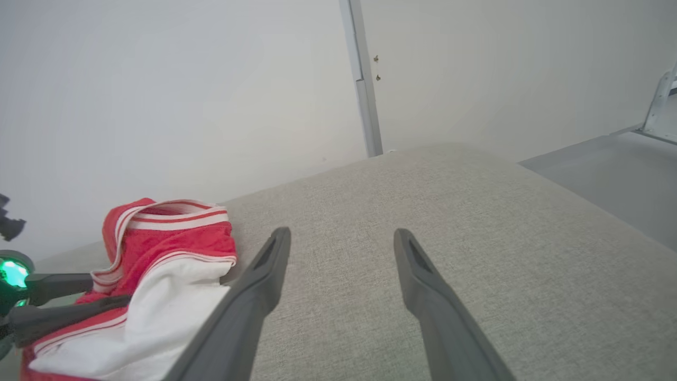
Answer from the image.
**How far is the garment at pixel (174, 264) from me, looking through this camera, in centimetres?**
20.9 centimetres

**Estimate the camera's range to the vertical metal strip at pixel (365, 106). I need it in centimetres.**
57.8 centimetres

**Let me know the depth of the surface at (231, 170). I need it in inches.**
21.4 inches

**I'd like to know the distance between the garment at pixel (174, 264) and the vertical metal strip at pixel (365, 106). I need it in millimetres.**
484 millimetres

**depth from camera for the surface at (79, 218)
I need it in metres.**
0.516 metres

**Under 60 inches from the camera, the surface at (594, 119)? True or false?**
True

